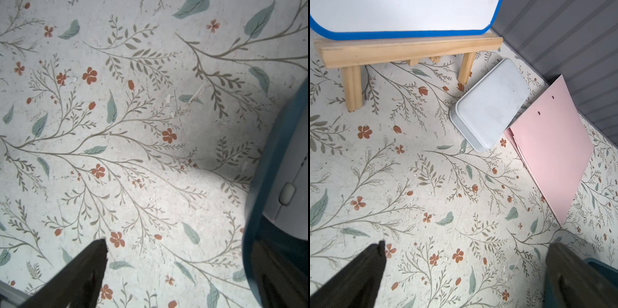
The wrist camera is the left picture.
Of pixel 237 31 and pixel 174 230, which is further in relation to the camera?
pixel 174 230

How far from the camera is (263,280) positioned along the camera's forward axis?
0.079m

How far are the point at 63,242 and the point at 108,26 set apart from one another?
0.763 feet

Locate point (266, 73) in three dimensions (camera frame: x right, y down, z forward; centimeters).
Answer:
(9.8, -6.5, 13.5)

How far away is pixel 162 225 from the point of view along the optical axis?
183mm

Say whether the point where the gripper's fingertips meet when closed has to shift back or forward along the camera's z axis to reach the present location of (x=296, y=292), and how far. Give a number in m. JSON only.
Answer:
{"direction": "back", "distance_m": 0.040}

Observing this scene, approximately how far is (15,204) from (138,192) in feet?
0.546

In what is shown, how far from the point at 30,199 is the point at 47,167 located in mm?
47

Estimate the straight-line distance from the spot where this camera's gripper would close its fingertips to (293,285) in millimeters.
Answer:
52

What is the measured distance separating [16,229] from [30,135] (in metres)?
0.115

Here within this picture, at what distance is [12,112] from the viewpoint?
235 millimetres

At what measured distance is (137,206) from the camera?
190 millimetres

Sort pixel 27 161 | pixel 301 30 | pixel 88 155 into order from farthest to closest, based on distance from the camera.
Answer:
1. pixel 27 161
2. pixel 88 155
3. pixel 301 30

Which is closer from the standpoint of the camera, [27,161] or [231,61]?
[231,61]

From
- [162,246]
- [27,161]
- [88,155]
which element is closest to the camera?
[162,246]

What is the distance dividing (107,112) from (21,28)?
0.139 meters

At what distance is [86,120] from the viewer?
0.662 feet

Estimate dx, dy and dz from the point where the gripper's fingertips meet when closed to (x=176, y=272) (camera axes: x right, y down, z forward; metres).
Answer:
(0.009, 0.067, 0.087)

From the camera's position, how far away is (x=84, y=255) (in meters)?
0.086

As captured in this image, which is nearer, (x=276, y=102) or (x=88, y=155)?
(x=276, y=102)

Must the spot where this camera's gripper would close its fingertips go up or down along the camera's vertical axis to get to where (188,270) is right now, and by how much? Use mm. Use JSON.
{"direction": "down", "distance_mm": 64}

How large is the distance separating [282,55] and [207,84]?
0.219 ft

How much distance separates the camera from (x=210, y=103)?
0.506ft

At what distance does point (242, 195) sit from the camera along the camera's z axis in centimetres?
15.2

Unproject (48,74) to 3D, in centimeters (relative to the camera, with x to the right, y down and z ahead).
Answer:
(-11.5, -8.3, 21.3)

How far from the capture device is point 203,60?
15.3cm

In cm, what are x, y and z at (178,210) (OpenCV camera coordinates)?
(2.6, 5.4, 17.5)
